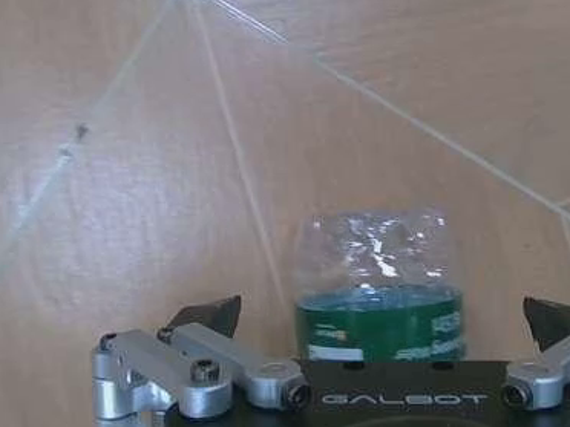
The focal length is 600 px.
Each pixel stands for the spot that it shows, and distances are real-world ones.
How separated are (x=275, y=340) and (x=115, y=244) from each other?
70 mm

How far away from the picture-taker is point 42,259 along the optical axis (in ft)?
0.75

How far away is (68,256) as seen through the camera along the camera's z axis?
229 mm

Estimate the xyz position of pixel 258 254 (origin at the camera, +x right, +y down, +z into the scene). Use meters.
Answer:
(-0.010, 0.016, 0.235)

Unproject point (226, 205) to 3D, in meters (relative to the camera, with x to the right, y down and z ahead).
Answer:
(-0.022, -0.003, 0.235)

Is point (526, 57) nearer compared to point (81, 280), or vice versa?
point (81, 280)

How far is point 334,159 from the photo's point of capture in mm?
240

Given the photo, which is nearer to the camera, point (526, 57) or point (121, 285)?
point (121, 285)

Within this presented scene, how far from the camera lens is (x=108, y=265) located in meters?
0.23

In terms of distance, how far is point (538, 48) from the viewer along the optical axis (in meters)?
0.25

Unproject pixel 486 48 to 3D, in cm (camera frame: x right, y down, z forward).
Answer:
(8.8, -7.2, 25.0)

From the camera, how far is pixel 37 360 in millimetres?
226

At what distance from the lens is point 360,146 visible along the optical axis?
0.792ft

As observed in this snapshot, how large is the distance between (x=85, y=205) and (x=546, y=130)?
19.1cm

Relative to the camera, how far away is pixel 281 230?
237 millimetres

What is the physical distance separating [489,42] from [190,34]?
127mm

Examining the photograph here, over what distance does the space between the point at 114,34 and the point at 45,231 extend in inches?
3.12

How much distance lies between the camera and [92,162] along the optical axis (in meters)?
0.23

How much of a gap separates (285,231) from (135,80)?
0.08 m

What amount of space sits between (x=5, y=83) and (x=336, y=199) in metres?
0.13
